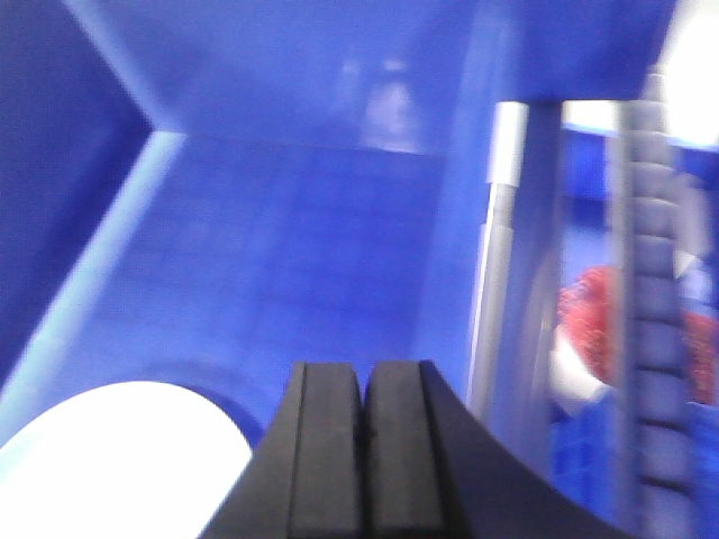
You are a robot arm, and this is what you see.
Give me the range from the camera to the blue crate seen at (280, 235). Roughly is fine. Use a full sentence.
=> From the viewpoint of this photo, the blue crate seen at (280, 235) is 46 centimeters away.
Which is farther from the spot the photo was taken from, pixel (426, 473) or the round white plate seen at (112, 466)? Use a full sentence.
=> Comparing the round white plate seen at (112, 466) and pixel (426, 473), the more distant object is the round white plate seen at (112, 466).
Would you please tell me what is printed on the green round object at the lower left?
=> It's actually white, with no visible print.
Along the viewing direction, how far away is pixel (97, 233)? Roughly is fine. Use a full sentence.
=> The distance from the camera to pixel (97, 233) comes out to 48 centimeters.
So is pixel (272, 506) further from the camera than 3 centimeters, would you say?
=> Yes.
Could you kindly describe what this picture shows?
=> A dark gripper reaches over a blue bin with a round white object at the lower left, while a grey ridged strip and a red and white item appear on the right.
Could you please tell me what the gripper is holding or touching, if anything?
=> The gripper doesn't appear to be holding anything.
